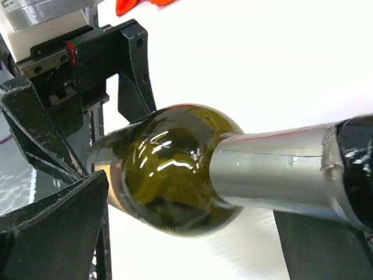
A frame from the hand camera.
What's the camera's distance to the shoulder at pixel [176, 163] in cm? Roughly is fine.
It's 13 cm away.
